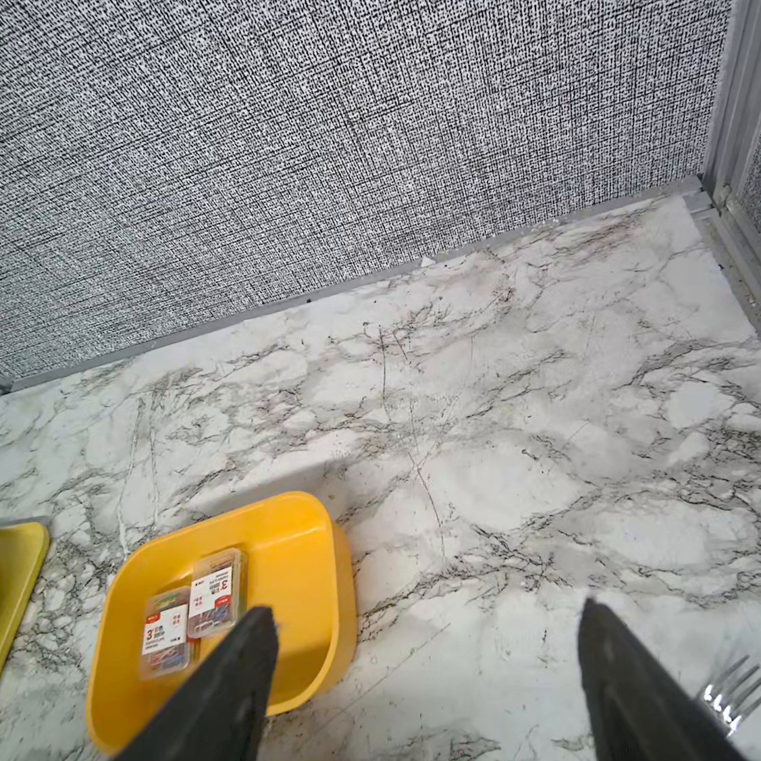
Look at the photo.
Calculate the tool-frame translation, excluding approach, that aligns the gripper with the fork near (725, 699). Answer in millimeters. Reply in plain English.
To center the fork near (725, 699) on the tool axis, the gripper moves 211 millimeters to the right and 248 millimeters down.
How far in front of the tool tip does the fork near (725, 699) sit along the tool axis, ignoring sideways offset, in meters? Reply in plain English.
The approach-axis offset between the TCP and the fork near (725, 699) is 0.132 meters.
